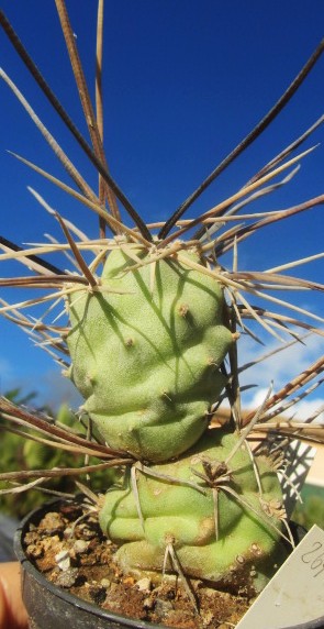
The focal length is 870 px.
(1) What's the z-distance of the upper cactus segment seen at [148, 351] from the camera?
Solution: about 191 millimetres
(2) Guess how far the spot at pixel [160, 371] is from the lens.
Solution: about 193 millimetres
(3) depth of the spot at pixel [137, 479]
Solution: about 204 millimetres
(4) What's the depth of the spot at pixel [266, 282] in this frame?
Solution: about 201 millimetres
